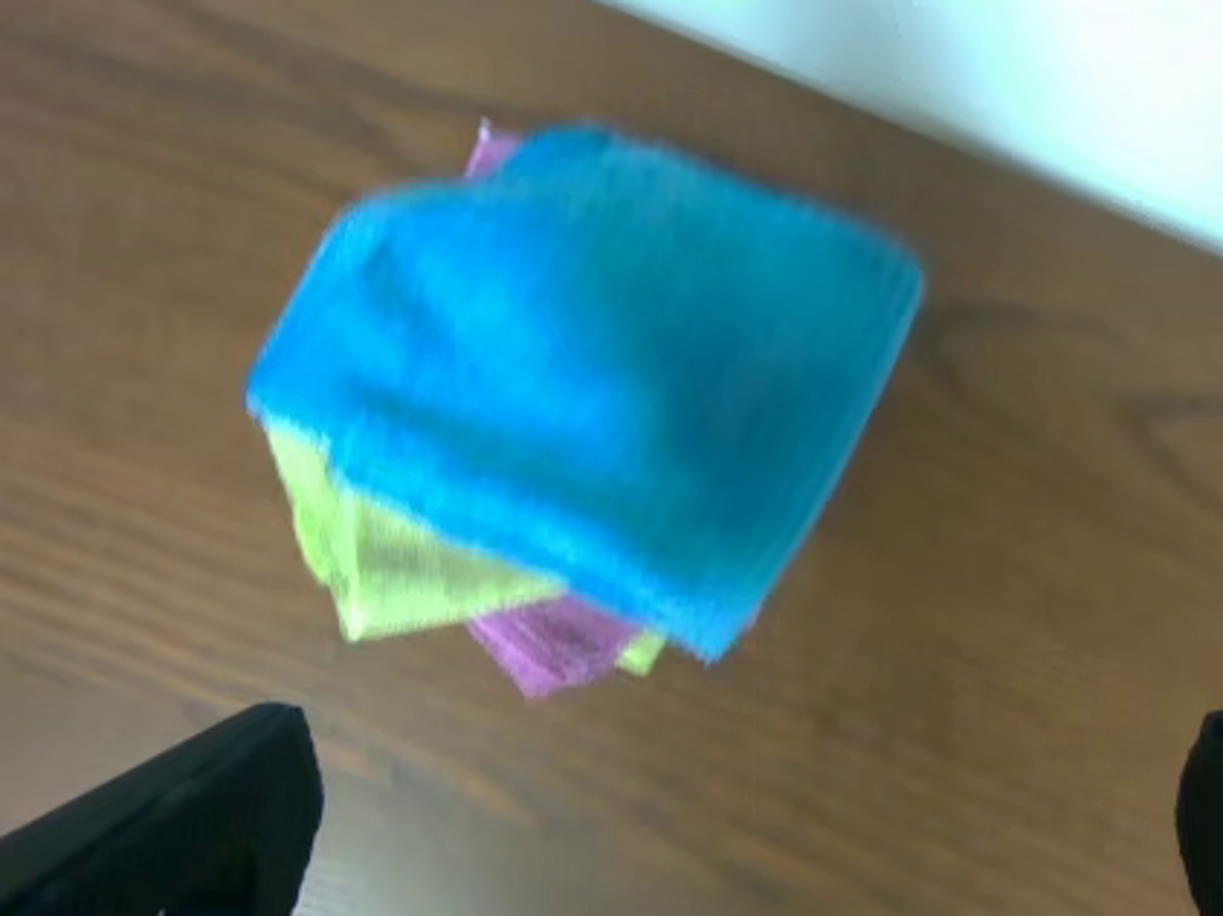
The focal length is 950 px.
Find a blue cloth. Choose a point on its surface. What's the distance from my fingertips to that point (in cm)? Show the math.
Where the fingertips would meet: at (730, 755), depth ≈ 9.5 cm
Blue cloth: at (581, 349), depth ≈ 28.0 cm
Forward = object depth - fingertip depth = 28.0 - 9.5 = 18.5 cm
Right of the fingertips ≈ -4.6 cm
Down from the fingertips ≈ -5.5 cm
Straight-line distance = √(forward² + right² + down²) = √(18.5² + (-4.6)² + (-5.5)²) = 19.8 cm
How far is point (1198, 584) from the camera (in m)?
0.44
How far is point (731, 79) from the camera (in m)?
0.45
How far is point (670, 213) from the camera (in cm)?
29.6
